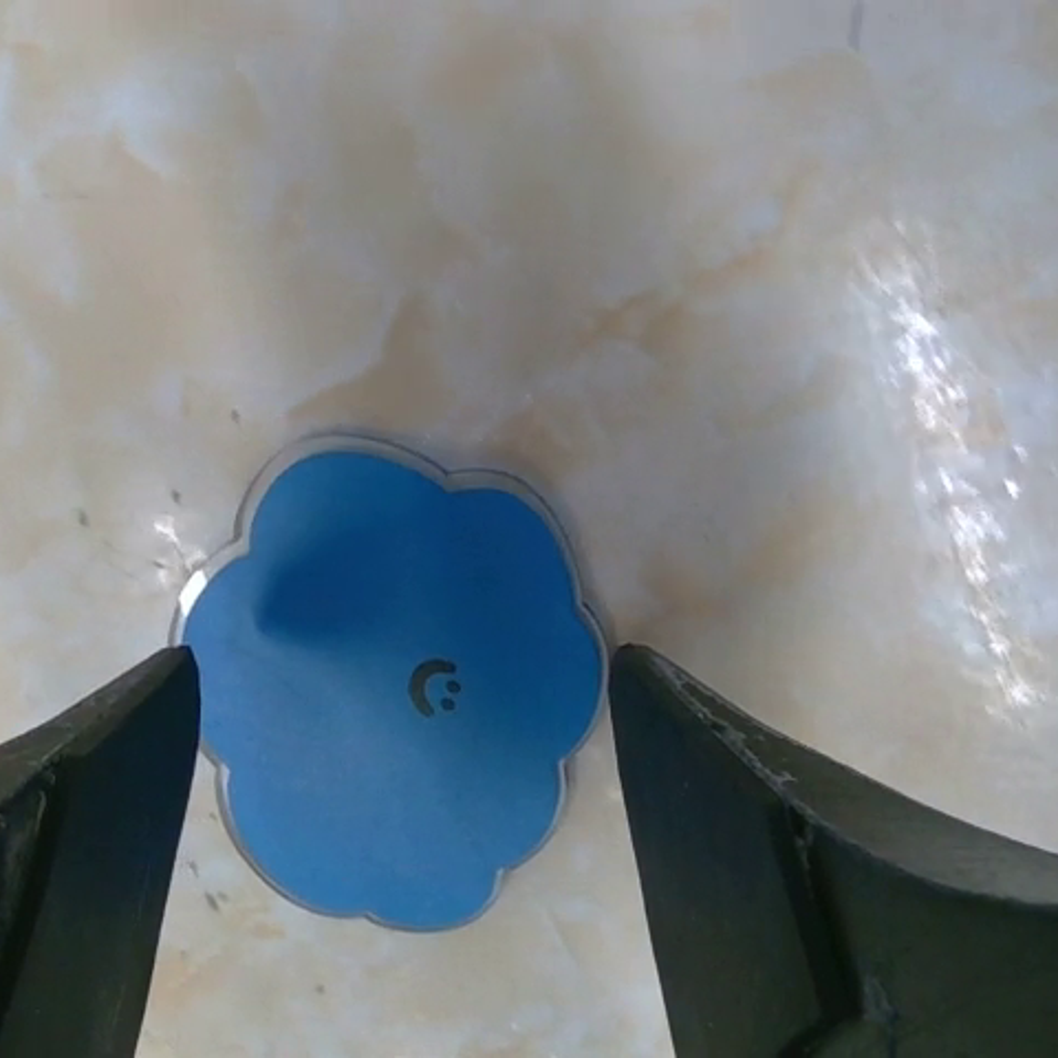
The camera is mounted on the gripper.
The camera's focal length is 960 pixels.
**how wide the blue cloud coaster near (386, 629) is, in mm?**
72 millimetres

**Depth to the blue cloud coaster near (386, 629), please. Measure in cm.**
15.8 centimetres

